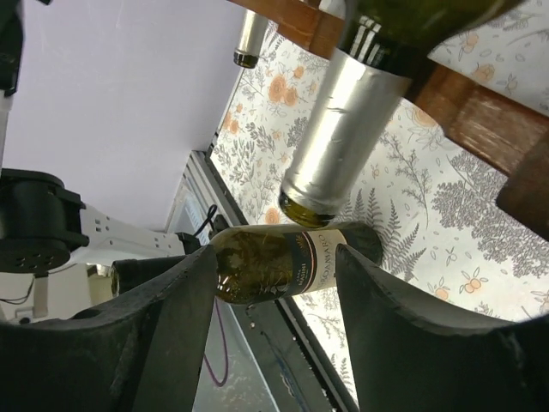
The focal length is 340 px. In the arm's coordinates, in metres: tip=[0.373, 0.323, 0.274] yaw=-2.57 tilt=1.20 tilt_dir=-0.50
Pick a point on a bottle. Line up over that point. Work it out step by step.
Bottle: at (388, 38)
Where the gripper would land: (492, 243)
Error right in the picture ~ 0.067 m, ignoring height (the point only appears left of the landing spot because of the viewpoint)
Error up in the picture ~ 0.064 m
Picture right, in the arm's axes = (cos(yaw), sin(yaw)) = (cos(-2.57), sin(-2.57)) = (-0.841, -0.541)
Picture up, in the arm's axes = (-sin(yaw), cos(yaw)) = (0.541, -0.841)
Move = error right * picture right + error up * picture up = 0.067 * (-0.841, -0.541) + 0.064 * (0.541, -0.841) = (-0.022, -0.090) m
New position = tip + move = (0.373, 0.323) + (-0.022, -0.090) = (0.351, 0.233) m
Distance to move = sqrt((-0.022)**2 + (-0.090)**2) = 0.093 m
Already lined up (within 0.02 m)? 0.093 >= 0.02, so no
